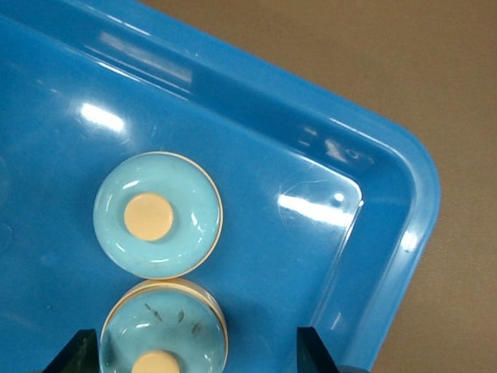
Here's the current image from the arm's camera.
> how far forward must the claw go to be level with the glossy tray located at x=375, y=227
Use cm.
1.1 centimetres more.
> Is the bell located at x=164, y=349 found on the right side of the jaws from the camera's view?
no
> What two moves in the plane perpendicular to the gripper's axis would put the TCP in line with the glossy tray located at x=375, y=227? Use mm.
The gripper should go 89 millimetres right and 50 millimetres up.
